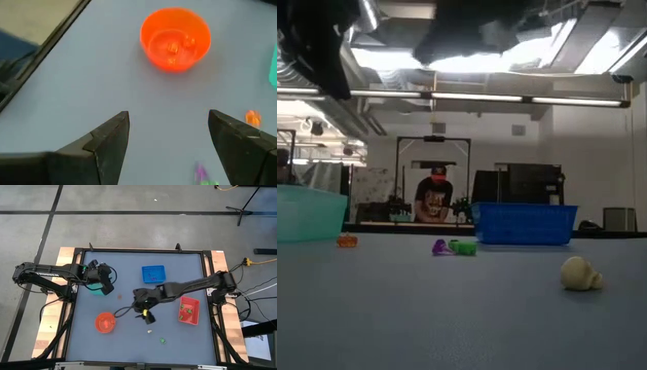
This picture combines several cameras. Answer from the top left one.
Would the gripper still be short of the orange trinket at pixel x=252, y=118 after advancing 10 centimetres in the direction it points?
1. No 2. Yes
2. Yes
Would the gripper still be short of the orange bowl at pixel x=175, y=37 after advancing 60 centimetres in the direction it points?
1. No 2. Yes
1. No
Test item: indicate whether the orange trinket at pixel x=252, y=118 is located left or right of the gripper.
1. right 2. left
1. right
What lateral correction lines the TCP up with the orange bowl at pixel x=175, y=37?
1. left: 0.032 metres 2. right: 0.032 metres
2. right: 0.032 metres
